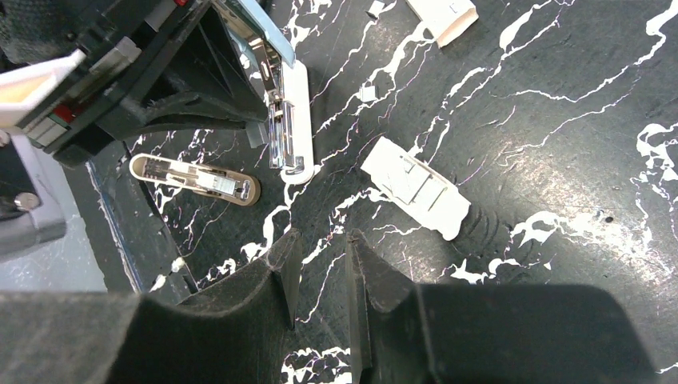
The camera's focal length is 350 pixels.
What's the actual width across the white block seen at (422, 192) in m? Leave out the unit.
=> 0.033
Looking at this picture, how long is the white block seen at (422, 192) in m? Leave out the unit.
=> 0.078
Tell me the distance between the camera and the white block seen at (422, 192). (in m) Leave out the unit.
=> 0.233
